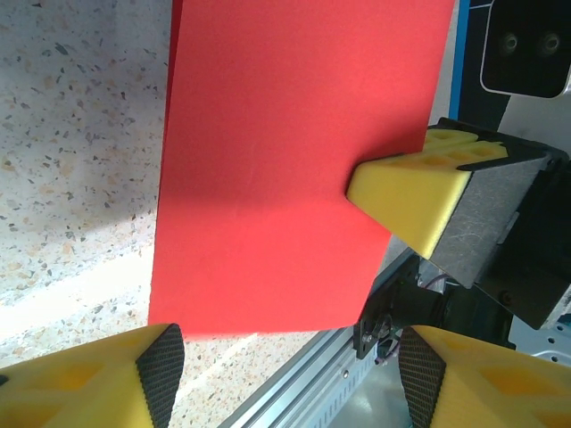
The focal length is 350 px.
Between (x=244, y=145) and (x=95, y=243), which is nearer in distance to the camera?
(x=244, y=145)

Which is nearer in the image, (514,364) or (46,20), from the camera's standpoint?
(514,364)

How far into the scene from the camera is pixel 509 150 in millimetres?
134

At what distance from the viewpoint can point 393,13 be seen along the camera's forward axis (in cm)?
11.1

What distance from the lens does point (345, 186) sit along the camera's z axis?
0.434 ft

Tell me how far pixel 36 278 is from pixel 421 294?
1.404 feet

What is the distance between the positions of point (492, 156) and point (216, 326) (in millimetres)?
125

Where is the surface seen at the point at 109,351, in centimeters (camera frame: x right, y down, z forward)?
(-3.7, 2.9, 7.2)

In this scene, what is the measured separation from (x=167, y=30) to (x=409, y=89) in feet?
0.417

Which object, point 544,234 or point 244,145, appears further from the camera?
point 544,234

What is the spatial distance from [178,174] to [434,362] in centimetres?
8.6

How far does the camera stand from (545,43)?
5.54 inches

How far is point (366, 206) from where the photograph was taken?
131 millimetres

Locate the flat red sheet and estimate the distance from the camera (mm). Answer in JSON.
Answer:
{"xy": [285, 160], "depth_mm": 119}

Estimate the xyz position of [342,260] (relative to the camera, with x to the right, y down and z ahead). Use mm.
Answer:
(24, 20, 147)

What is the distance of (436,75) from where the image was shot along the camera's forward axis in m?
0.125

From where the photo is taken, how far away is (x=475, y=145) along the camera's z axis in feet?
0.458

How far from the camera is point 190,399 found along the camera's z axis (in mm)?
232
